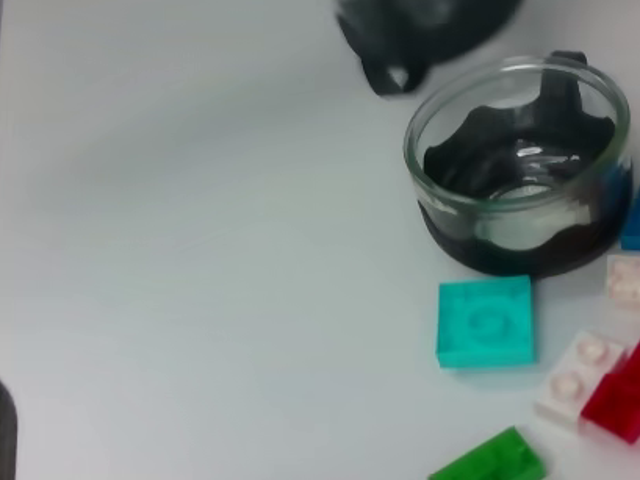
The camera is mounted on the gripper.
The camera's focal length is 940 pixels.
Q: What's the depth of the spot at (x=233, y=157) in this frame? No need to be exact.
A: ~17 in.
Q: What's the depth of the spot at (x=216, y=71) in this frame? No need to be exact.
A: ~19 in.
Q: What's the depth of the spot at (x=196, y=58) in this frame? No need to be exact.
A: ~20 in.
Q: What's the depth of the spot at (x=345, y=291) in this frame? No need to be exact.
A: ~14 in.
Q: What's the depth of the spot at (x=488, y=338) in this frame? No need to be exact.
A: ~13 in.
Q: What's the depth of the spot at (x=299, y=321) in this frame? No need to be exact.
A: ~14 in.
